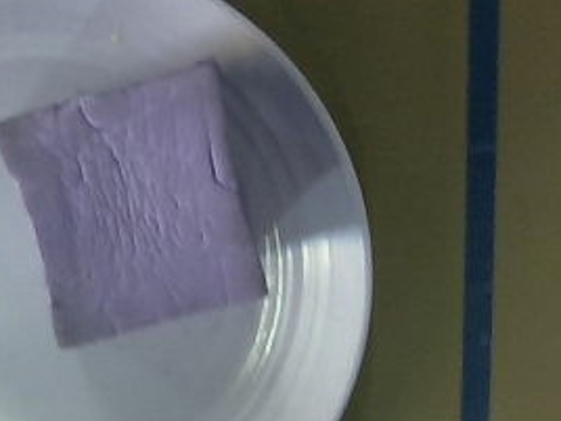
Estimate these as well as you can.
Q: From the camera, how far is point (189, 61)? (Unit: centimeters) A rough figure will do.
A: 29 centimeters.
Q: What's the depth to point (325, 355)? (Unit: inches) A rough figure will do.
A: 12 inches.
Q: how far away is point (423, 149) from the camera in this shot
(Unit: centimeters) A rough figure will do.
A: 32 centimeters.
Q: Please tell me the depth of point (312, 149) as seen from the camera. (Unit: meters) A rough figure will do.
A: 0.29 meters.
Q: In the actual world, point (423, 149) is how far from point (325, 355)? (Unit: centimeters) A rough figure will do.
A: 7 centimeters.
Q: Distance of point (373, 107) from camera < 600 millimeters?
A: Yep.
